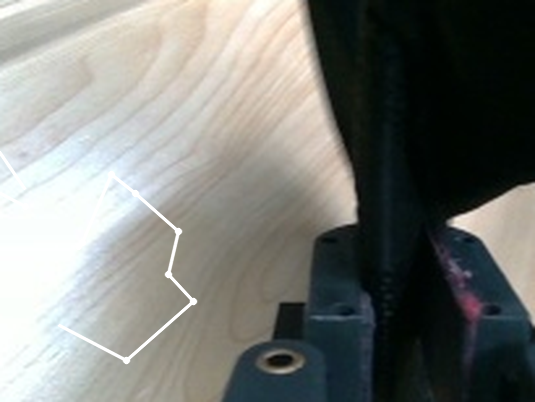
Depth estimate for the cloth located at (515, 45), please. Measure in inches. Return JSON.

{"result_in": 2.7}

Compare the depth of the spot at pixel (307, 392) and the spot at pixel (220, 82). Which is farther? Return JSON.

{"result": "spot at pixel (220, 82)"}

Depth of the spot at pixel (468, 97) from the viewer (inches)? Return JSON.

{"result_in": 3.1}

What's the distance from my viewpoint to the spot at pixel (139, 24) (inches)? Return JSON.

{"result_in": 11.9}

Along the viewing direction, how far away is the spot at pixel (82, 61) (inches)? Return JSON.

{"result_in": 10.6}

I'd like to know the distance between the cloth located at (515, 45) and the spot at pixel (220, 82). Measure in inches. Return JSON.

{"result_in": 9.3}

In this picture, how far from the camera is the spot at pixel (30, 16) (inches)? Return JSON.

{"result_in": 10.9}

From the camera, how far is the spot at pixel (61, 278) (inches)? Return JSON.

{"result_in": 7.8}

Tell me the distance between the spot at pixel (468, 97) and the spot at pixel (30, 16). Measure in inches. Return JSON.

{"result_in": 9.8}

